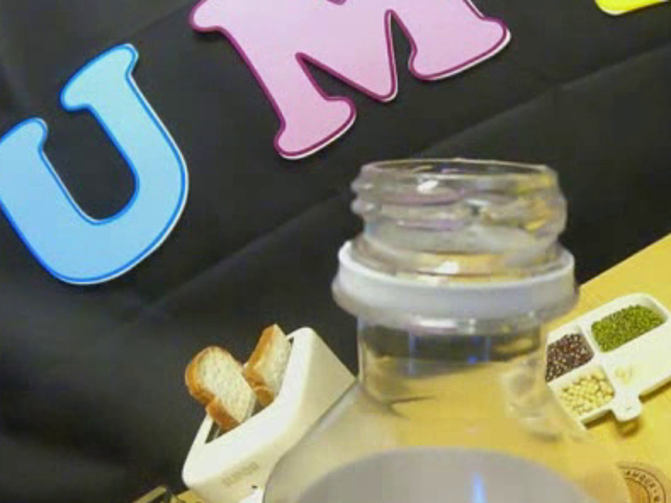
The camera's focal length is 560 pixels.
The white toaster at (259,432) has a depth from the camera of 0.364 m.
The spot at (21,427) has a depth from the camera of 0.761 m.
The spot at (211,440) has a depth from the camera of 0.413 m.
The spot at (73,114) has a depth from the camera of 0.710 m.
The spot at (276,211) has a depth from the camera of 0.721 m.
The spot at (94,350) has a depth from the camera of 0.746 m.
